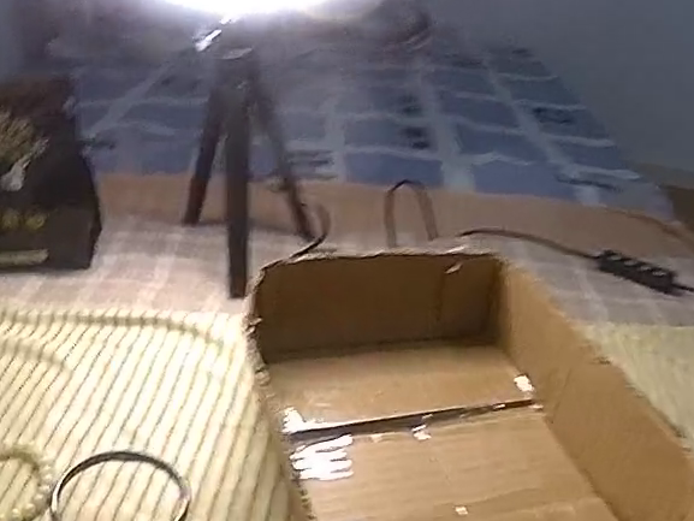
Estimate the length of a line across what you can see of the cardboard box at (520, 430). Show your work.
Physical size ≈ 17.9 cm
Edges: (301, 497), (640, 394)
Apparent size = √((640 − 301)² + (497 − 394)²) = 354 px
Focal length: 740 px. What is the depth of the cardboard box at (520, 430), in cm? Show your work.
Depth = focal length × physical size ÷ apparent size = 740 × 17.9 ÷ 354 = 37.4 cm
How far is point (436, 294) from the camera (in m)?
0.47
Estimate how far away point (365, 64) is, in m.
1.25
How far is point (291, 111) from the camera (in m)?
1.01
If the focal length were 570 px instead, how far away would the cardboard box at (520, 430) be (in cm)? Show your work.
Depth = focal length × physical size ÷ apparent size = 570 × 17.9 ÷ 354 = 28.8 cm
